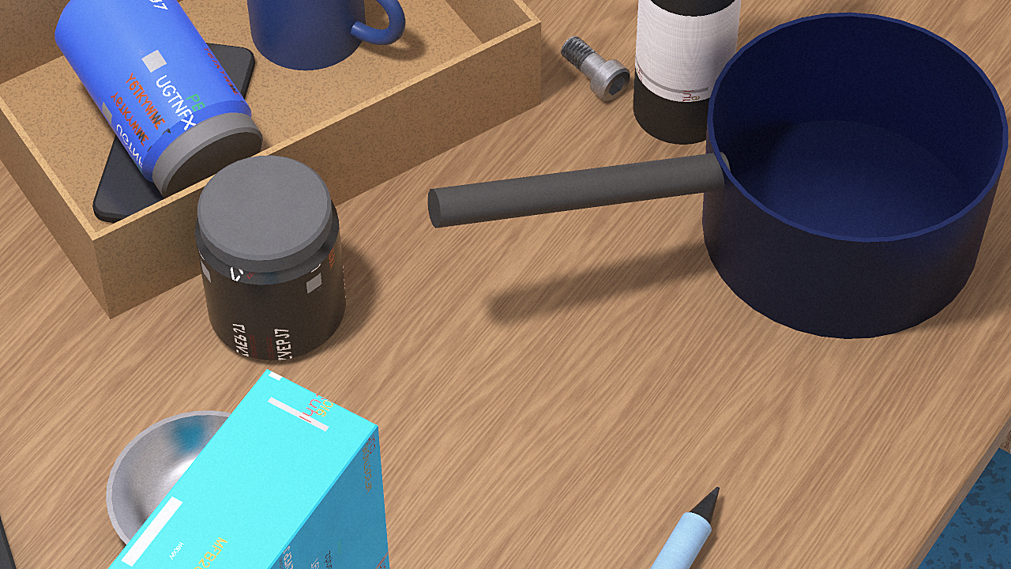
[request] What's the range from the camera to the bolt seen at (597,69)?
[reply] About 156 cm.
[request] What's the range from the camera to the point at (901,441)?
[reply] About 142 cm.
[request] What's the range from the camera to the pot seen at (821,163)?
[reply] About 153 cm.
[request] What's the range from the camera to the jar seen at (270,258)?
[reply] About 138 cm.
